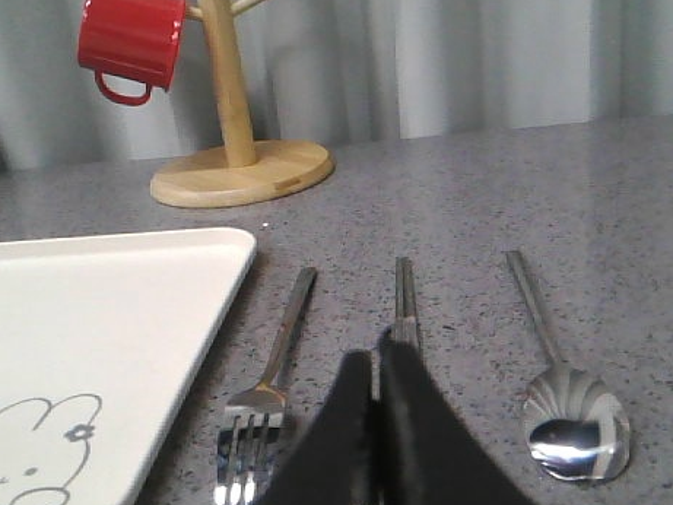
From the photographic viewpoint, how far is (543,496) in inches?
9.49

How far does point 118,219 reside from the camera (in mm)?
537

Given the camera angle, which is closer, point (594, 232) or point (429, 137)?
point (594, 232)

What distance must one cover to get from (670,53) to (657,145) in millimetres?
122

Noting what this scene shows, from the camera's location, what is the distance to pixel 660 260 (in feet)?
1.25

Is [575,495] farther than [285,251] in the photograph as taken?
No

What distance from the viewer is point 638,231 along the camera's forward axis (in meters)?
0.42

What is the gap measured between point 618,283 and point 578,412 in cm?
12.3

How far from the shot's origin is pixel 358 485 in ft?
0.26

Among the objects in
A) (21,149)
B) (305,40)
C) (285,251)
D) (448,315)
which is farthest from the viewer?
(21,149)

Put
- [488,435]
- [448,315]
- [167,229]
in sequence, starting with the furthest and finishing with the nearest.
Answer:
1. [167,229]
2. [448,315]
3. [488,435]

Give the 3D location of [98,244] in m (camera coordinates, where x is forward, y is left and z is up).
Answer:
(0.468, 0.151, 0.006)

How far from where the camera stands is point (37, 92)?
27.13 inches

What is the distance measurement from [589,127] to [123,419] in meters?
0.48

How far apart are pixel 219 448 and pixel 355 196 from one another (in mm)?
295

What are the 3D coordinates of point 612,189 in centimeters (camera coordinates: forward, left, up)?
(48.4, -18.9, 4.3)

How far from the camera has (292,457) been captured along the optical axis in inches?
3.30

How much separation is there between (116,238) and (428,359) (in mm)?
239

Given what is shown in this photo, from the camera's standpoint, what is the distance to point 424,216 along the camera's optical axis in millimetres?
478

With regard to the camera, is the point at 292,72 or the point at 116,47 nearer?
the point at 116,47

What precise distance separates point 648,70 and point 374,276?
39.3cm

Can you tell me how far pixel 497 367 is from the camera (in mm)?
311

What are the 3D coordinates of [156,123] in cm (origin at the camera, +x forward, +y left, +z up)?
(68.5, 17.0, 12.3)
